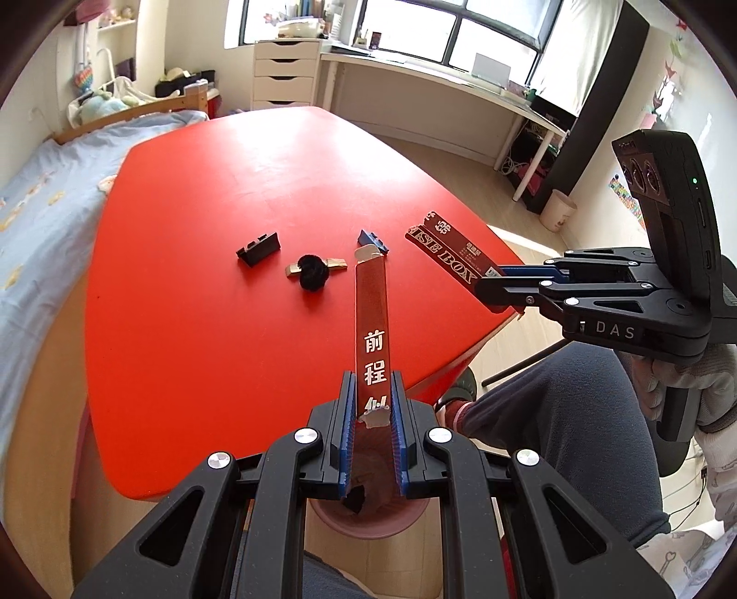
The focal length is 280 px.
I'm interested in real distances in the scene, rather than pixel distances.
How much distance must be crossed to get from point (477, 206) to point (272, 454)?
1.61m

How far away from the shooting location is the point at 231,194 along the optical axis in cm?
32.0

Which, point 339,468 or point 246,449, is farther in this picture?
point 246,449

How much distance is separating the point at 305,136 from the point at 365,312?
496 millimetres

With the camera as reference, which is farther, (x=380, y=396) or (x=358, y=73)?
(x=358, y=73)

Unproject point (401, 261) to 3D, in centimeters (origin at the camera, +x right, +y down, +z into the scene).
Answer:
(3.2, -5.3, 29.7)

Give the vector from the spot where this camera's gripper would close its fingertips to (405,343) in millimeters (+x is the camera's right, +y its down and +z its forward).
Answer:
(29, -8, 108)

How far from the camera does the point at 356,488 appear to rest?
1.727 ft

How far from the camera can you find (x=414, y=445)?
0.08 meters

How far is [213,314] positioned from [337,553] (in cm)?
58.1

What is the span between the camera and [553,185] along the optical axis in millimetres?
1373

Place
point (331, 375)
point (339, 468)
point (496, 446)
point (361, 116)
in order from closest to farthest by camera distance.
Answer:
1. point (339, 468)
2. point (331, 375)
3. point (496, 446)
4. point (361, 116)

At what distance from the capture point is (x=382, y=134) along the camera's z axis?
1.77 metres

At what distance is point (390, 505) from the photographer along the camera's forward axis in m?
0.48

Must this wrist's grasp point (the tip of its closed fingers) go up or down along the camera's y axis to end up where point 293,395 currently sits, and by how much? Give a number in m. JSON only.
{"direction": "down", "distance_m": 0.026}

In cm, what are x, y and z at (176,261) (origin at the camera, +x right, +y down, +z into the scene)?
(-20.4, -5.3, 24.1)

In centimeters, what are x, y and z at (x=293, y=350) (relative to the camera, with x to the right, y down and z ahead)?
(-6.1, 3.1, 21.5)

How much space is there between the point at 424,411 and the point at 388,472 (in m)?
0.57

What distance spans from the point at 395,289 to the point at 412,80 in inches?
75.04

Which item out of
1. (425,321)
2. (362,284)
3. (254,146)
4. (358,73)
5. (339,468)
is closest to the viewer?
(339,468)

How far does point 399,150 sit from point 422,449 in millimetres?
1944

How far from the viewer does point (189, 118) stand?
59.1cm

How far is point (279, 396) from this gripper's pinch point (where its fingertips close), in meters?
0.09

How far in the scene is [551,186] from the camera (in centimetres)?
138.3

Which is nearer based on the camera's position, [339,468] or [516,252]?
[339,468]

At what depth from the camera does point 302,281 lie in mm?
244

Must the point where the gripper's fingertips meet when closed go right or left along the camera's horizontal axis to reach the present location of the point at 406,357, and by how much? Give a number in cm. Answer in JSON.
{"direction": "right", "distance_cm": 2.8}
